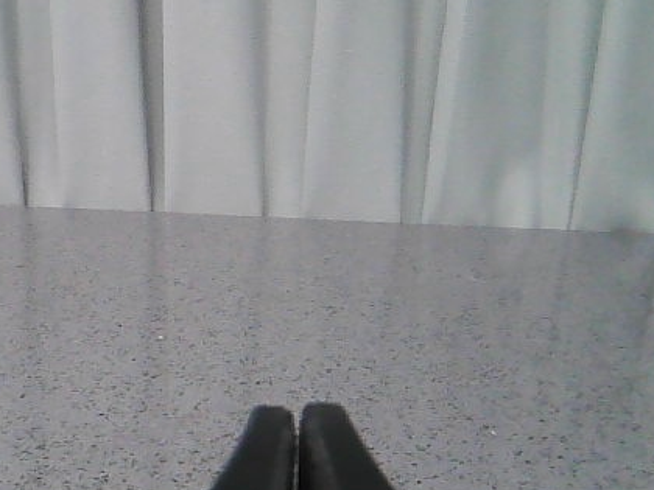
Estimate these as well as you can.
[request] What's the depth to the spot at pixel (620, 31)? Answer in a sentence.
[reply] The distance from the camera to the spot at pixel (620, 31) is 28.6 inches.
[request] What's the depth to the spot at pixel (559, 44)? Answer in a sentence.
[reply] The distance from the camera to the spot at pixel (559, 44) is 29.8 inches.
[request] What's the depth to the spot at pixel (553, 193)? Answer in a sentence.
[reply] The distance from the camera to the spot at pixel (553, 193) is 31.1 inches.
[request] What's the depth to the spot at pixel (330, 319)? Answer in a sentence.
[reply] The distance from the camera to the spot at pixel (330, 319) is 20.7 inches.
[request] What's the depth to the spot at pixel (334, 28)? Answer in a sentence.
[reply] The distance from the camera to the spot at pixel (334, 28) is 28.3 inches.
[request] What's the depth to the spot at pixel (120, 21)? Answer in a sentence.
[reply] The distance from the camera to the spot at pixel (120, 21) is 28.4 inches.
